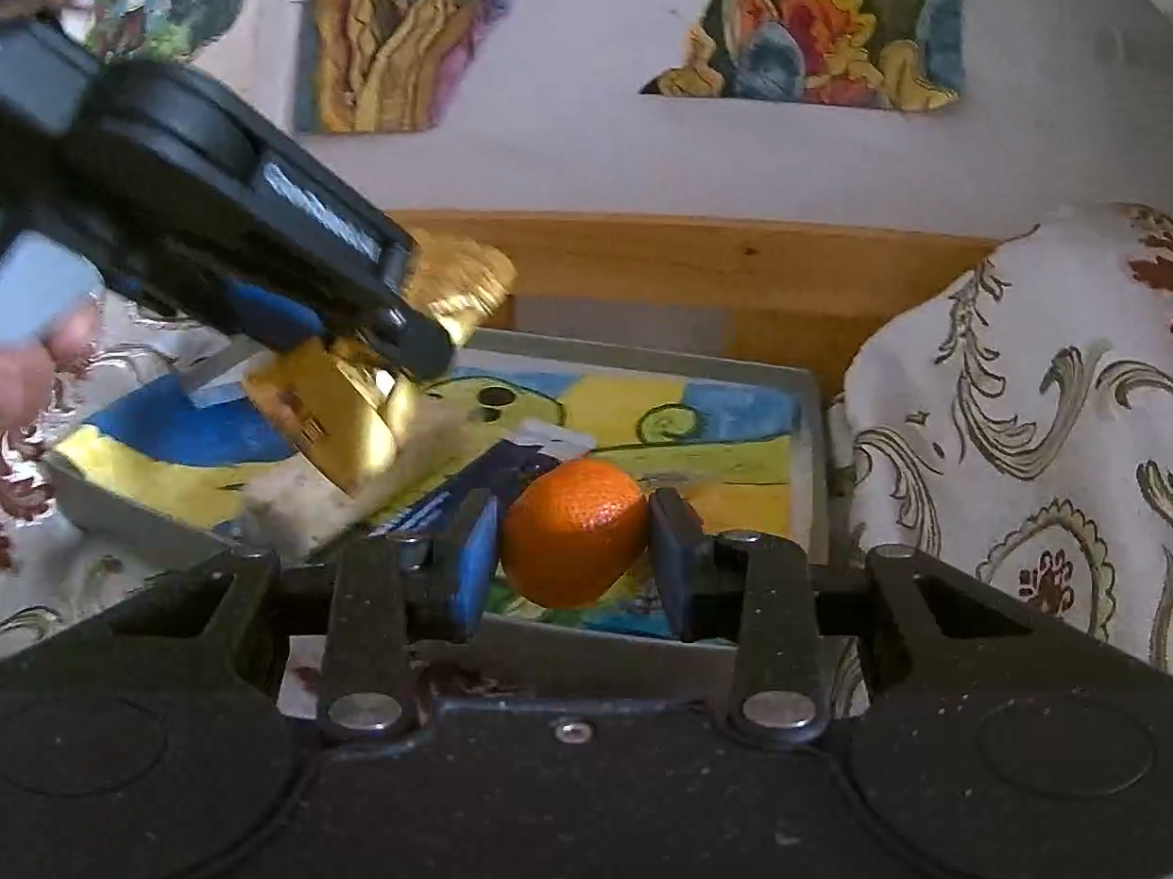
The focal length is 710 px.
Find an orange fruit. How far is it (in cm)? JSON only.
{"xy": [578, 523], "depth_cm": 13.2}
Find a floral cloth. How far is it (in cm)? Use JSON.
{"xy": [1093, 426], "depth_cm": 19.4}
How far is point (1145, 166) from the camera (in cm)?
40.6
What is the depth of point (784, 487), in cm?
33.4
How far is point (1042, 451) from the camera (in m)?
0.219
